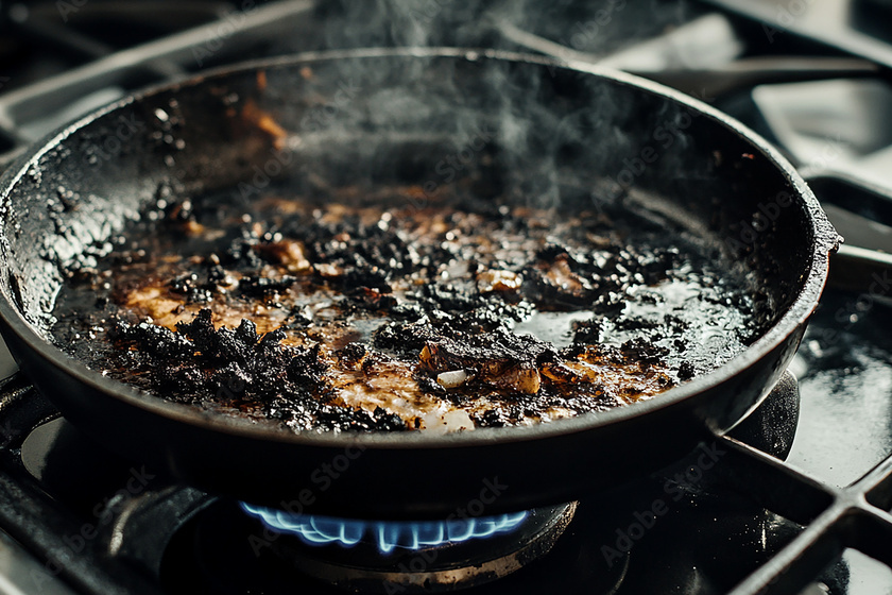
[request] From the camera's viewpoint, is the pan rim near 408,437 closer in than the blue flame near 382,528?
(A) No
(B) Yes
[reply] (B)
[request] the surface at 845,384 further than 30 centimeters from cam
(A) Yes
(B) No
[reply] (A)
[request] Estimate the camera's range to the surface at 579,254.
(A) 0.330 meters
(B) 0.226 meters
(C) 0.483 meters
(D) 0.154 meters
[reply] (C)
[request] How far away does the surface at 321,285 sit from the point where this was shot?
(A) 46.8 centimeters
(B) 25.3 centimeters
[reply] (A)
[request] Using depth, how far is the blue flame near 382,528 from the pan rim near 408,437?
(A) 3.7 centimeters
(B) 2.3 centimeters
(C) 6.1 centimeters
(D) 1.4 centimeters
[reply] (C)
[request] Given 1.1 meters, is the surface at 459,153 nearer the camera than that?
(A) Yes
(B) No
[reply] (A)
